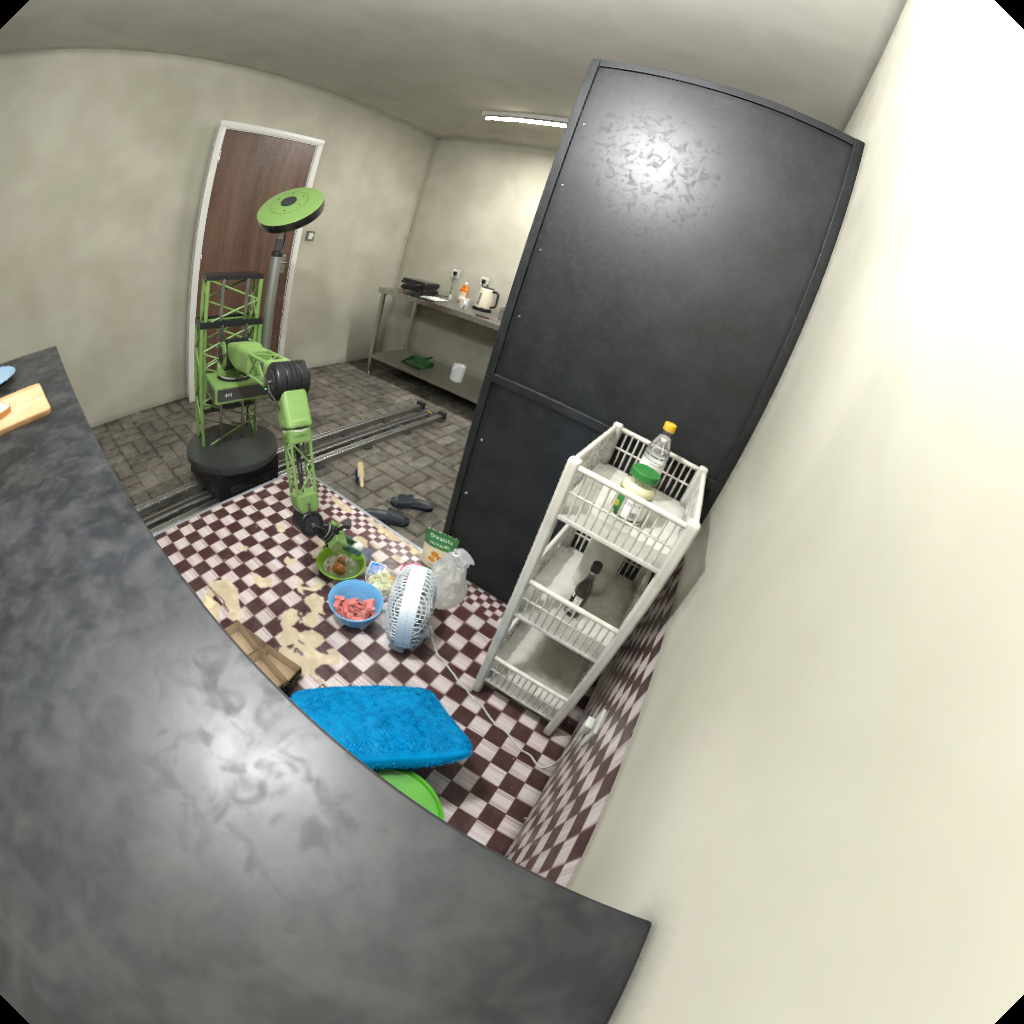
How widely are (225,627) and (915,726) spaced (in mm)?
1565

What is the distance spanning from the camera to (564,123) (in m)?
1.984

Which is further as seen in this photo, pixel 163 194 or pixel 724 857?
pixel 163 194

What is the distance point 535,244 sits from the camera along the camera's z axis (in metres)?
1.082

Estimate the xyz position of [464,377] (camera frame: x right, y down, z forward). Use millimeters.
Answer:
(-441, -1249, 3788)

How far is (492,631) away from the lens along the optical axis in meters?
1.530

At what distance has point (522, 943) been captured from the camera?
18.5 centimetres

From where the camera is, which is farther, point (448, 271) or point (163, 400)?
point (448, 271)

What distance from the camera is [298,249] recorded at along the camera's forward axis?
2.683 m

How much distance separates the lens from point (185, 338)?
2.247 m

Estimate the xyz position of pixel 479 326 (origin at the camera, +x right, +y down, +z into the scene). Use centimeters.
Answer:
(-30.3, -173.0, 369.3)

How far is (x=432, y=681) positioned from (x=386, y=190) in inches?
158.74

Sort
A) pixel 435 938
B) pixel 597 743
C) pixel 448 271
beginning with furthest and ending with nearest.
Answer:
pixel 448 271 > pixel 597 743 > pixel 435 938

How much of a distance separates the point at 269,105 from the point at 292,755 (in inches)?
142.54

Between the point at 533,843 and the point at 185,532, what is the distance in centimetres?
166.3

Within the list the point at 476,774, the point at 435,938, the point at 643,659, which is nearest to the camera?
the point at 435,938

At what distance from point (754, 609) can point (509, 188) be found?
3.948m

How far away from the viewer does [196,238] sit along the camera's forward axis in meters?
1.811

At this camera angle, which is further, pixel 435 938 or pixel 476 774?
pixel 476 774

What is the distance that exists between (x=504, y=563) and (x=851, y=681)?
1.417 meters

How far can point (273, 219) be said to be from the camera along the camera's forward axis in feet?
4.318

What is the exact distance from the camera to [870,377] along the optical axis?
361 mm

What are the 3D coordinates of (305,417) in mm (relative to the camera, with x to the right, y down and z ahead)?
(-627, -287, 1162)
